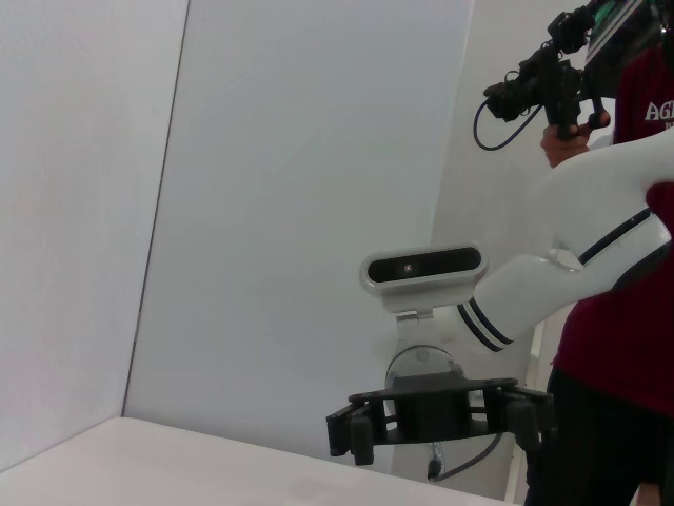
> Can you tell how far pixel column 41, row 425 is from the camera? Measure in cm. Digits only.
72.2
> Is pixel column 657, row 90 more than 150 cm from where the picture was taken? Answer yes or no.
No.
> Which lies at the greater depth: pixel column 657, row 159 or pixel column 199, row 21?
pixel column 199, row 21
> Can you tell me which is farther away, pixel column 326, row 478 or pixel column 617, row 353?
pixel column 617, row 353
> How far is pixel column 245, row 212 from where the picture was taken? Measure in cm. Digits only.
88.9
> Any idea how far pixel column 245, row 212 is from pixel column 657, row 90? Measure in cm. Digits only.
68.5
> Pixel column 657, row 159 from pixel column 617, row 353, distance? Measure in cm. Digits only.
62.0
